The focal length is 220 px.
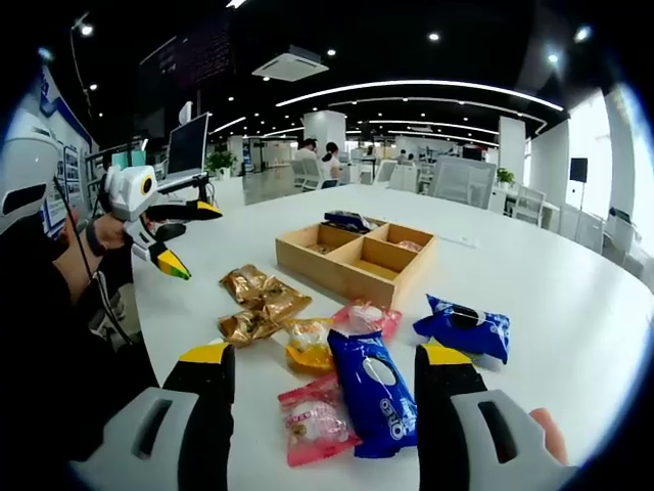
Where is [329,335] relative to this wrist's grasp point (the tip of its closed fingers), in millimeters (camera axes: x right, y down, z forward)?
(-7, 20, 50)

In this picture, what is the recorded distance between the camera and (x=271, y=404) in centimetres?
13.8

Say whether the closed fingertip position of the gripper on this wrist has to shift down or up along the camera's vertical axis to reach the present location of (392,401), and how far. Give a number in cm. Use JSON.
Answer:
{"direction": "down", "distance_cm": 4.2}

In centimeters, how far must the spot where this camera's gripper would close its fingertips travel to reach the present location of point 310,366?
6.1

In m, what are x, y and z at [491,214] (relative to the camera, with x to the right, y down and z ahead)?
(0.742, -0.156, 0.745)

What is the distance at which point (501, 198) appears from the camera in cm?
218.6

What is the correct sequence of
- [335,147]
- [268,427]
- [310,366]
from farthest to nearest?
[335,147] → [310,366] → [268,427]

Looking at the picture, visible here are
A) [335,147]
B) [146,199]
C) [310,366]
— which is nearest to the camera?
[310,366]

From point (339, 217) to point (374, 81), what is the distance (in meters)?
4.285

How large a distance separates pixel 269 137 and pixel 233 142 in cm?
96.5

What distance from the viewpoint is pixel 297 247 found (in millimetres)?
307

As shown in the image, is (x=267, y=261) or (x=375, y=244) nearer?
(x=375, y=244)

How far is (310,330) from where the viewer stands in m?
0.193

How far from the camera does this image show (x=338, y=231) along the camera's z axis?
14.92 inches

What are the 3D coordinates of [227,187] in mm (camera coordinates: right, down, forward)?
(-941, -591, 1867)

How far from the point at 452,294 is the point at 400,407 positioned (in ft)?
0.713

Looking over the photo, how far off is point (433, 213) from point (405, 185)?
13.778 feet

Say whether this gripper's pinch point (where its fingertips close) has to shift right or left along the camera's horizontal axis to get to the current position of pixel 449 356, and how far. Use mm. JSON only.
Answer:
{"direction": "right", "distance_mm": 48}

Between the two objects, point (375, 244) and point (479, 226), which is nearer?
point (375, 244)

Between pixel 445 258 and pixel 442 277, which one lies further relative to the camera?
pixel 445 258

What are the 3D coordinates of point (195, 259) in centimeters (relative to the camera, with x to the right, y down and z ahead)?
(-25.4, 2.0, 36.8)

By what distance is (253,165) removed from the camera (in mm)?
4980

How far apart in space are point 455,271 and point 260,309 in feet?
1.037

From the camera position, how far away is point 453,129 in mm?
4396

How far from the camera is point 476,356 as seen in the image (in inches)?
6.49

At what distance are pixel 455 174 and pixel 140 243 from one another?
1.478 metres

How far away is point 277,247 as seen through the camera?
341mm
